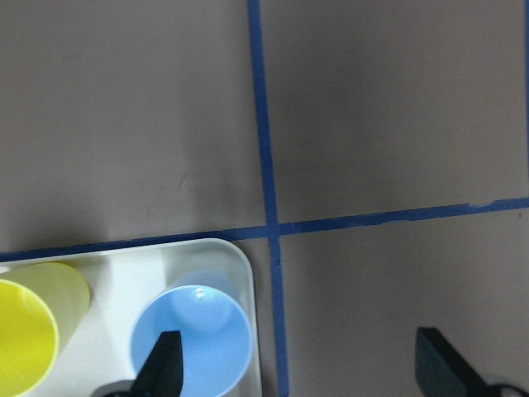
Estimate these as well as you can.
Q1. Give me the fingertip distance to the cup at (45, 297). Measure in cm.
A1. 17.3

